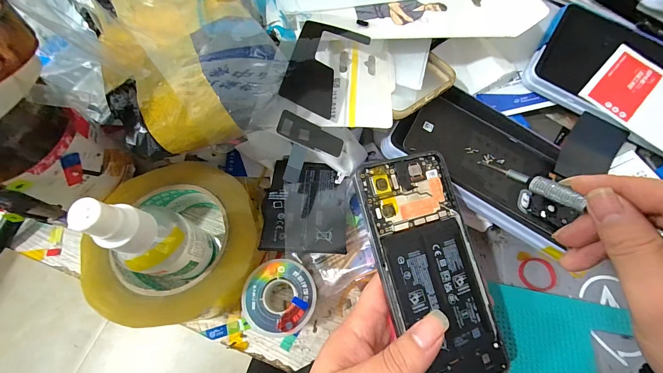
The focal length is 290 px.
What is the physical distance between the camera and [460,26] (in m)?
0.25

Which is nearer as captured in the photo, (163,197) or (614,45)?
(163,197)

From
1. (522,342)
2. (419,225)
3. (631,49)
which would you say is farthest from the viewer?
(631,49)

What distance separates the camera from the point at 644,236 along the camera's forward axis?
146 millimetres

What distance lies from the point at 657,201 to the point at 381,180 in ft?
0.46

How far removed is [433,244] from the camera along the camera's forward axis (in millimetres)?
204

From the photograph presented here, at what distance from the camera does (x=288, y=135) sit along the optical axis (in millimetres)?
192

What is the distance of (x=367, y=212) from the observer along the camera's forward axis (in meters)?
0.20

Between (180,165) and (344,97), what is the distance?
143 millimetres

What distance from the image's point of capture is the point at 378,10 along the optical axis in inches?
9.74

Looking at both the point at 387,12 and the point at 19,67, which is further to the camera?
the point at 387,12

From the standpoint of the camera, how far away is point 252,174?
267mm

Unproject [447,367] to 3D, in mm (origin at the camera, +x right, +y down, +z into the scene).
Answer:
(76, 118, 188)

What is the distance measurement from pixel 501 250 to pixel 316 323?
0.18 meters

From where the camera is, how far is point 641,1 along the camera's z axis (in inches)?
10.36

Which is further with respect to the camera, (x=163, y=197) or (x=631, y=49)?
(x=631, y=49)

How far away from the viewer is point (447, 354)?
0.619 ft

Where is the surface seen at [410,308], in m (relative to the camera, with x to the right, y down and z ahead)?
(0.051, 0.080, 0.189)

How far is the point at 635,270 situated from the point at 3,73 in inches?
13.25

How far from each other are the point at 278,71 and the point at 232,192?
97 mm

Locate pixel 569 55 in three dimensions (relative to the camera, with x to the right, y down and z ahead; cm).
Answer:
(22.7, -12.5, 27.6)

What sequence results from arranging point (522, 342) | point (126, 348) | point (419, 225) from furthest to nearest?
point (126, 348) → point (522, 342) → point (419, 225)

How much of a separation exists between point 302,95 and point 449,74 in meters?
0.14
